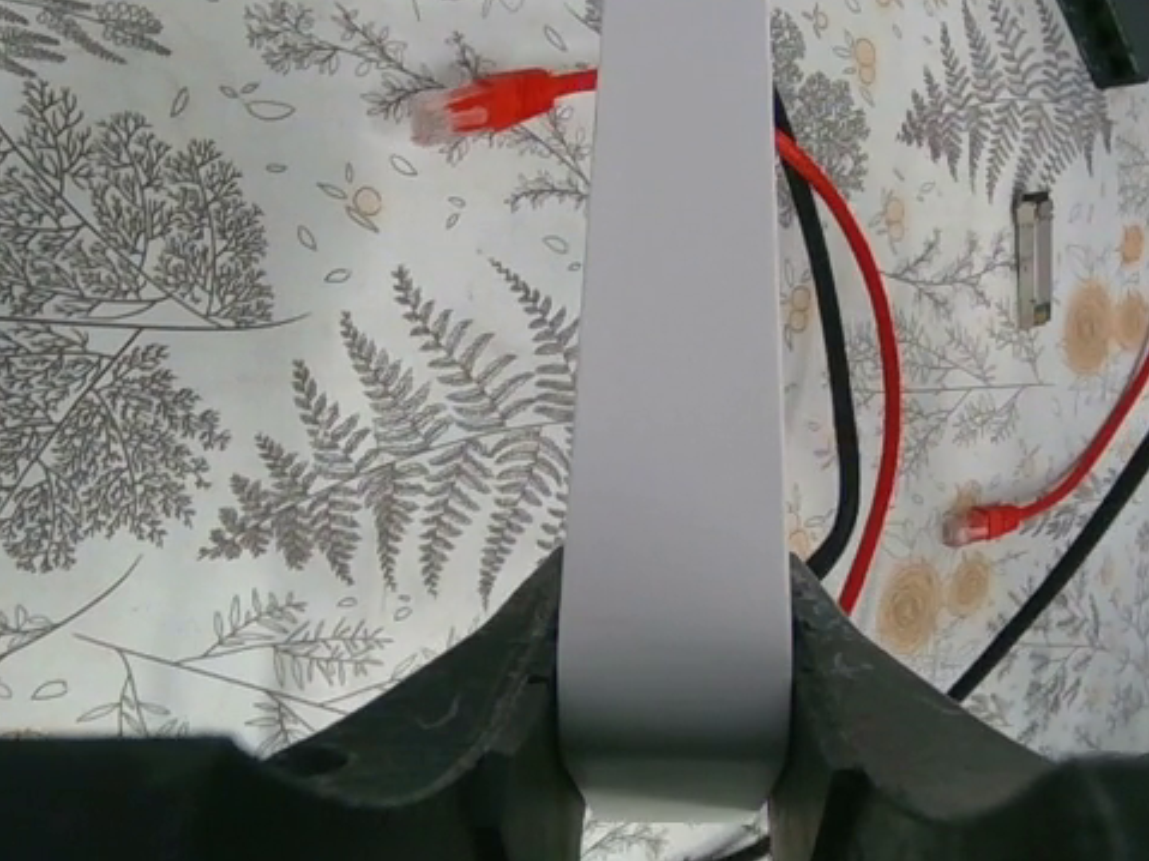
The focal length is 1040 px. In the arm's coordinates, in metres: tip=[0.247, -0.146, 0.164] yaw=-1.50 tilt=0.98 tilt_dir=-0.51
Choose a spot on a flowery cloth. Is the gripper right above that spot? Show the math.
Flowery cloth: pixel (121, 334)
Spot straight below the gripper: (300, 455)
Gap right in the image ≈ -0.041 m
Gap up in the image ≈ 0.032 m
Image right, in the arm's axes = (cos(yaw), sin(yaw)) = (cos(-1.50), sin(-1.50)) = (0.071, -0.997)
Image up, in the arm's axes = (-sin(yaw), cos(yaw)) = (0.997, 0.071)
Move = gap right × image right + gap up × image up = -0.041 × (0.071, -0.997) + 0.032 × (0.997, 0.071) = (0.029, 0.043) m
Target = tip + move = (0.247, -0.146) + (0.029, 0.043) = (0.276, -0.103) m
Distance to move = √(0.029² + 0.043²) = 0.052 m
Lined up (within 0.02 m)? 0.052 ≥ 0.02, so no
